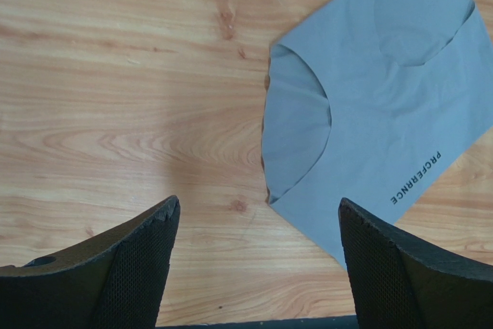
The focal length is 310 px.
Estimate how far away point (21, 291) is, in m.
0.05
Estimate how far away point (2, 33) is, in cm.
24.4
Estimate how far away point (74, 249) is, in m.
0.09
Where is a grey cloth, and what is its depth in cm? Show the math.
Position in the image: (388, 94)
Opposite edges: (298, 25), (440, 175)
Apparent size = sqrt((440 - 298)**2 + (175 - 25)**2) = 207 px
Actual size ~ 22.6 cm
Depth = focal length * actual size / apparent size = 310 * 22.6 / 207 = 33.8 cm
